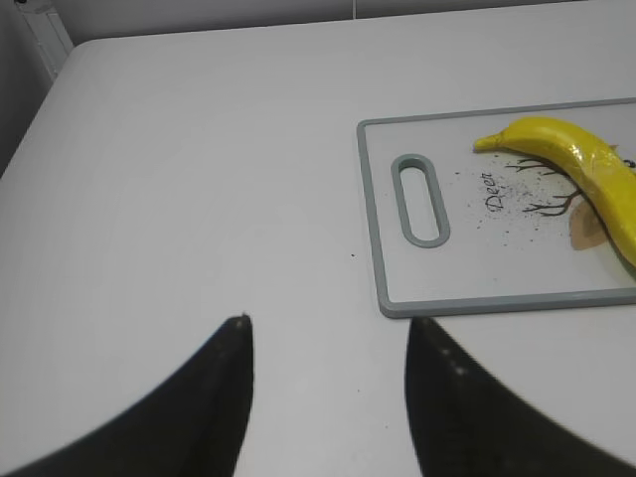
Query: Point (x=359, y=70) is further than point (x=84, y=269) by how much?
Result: ~0.154 meters.
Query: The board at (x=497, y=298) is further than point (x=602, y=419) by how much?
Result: ~0.054 meters.
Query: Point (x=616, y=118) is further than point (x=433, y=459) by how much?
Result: ~0.392 meters.
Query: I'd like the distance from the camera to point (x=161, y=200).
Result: ~0.466 meters.
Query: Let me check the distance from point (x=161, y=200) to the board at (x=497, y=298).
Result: ~0.312 meters.
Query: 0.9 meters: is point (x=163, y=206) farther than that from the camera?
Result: Nope.
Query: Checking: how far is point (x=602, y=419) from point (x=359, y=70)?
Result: ~0.424 meters.
